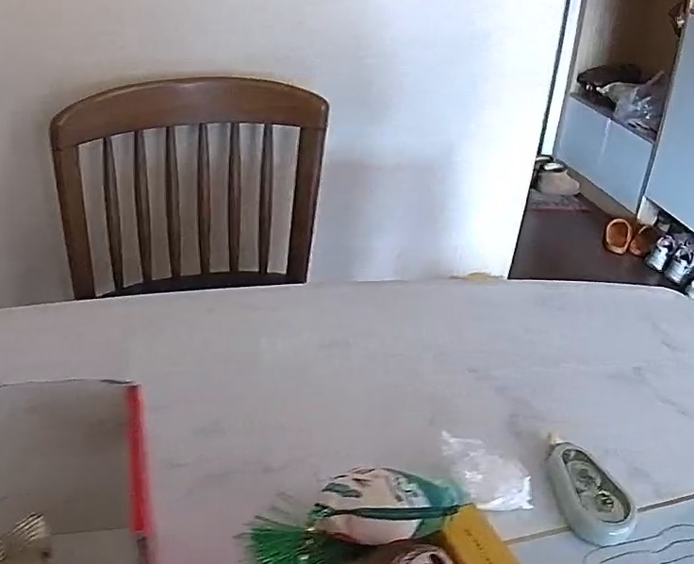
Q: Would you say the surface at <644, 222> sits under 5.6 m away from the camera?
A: Yes.
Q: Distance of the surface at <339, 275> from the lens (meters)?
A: 1.47 m.
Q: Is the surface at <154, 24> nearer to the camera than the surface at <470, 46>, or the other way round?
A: The surface at <154, 24>.
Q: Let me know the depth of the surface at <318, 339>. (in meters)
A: 0.56 m.
